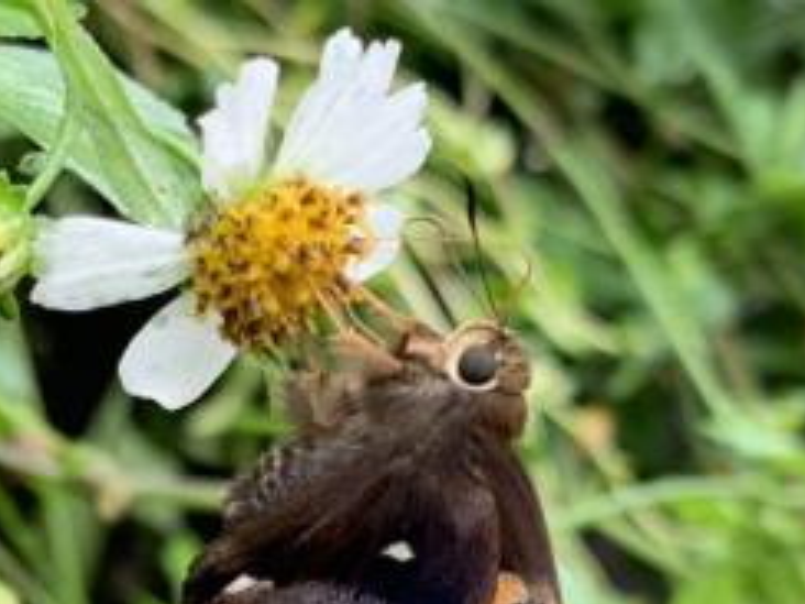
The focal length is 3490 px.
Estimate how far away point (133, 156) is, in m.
0.170
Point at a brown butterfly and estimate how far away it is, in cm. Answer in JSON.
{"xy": [407, 572], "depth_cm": 19.0}
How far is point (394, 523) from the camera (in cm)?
19.4
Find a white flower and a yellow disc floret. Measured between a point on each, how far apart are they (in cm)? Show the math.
White flower: pixel (255, 222), depth ≈ 18.2 cm
Yellow disc floret: pixel (278, 259), depth ≈ 18.2 cm
Difference in the image plane ≈ 0.2 cm
Depth difference = 18.2 - 18.2 = 0.0 cm
Distance = √(difference in the image plane² + depth difference²) = √(0.2² + 0.0²) = 0.2 cm
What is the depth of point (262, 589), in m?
0.187
